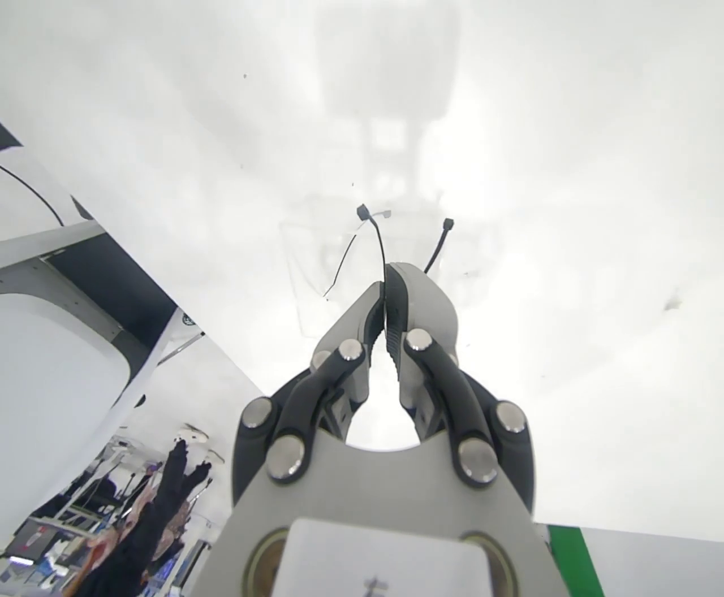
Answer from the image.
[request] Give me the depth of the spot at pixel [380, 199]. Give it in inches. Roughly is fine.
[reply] 7 in
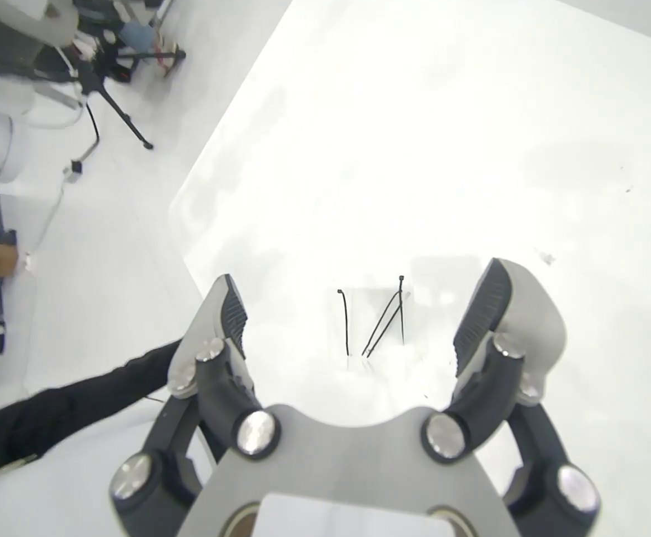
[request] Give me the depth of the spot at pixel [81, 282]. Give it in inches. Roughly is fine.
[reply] 98 in
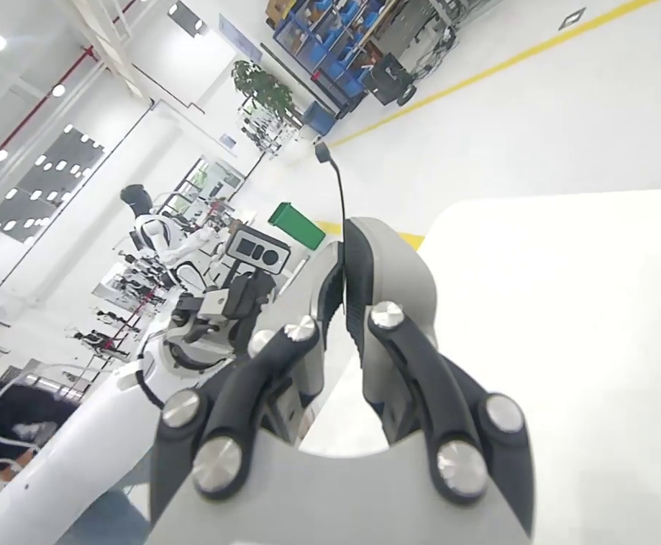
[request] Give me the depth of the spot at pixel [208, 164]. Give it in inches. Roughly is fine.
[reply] 247 in
